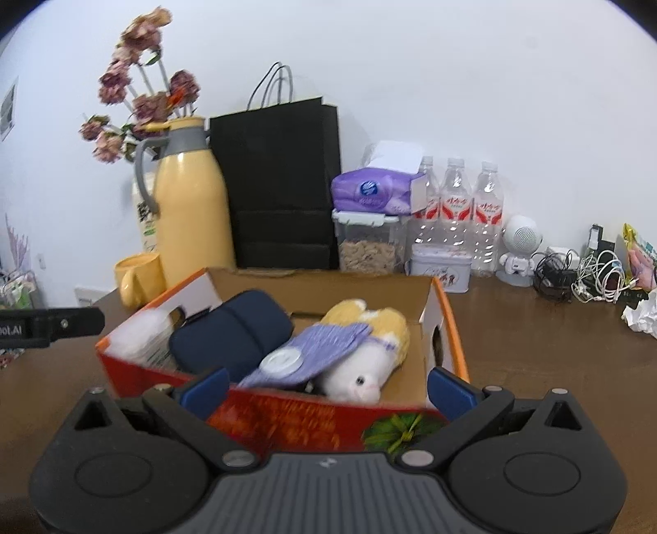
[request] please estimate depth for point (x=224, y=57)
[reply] 524 millimeters
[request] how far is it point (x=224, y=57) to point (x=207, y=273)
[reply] 540 millimeters
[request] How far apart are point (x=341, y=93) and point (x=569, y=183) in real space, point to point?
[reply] 514 millimeters
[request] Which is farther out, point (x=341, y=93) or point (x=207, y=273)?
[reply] point (x=341, y=93)
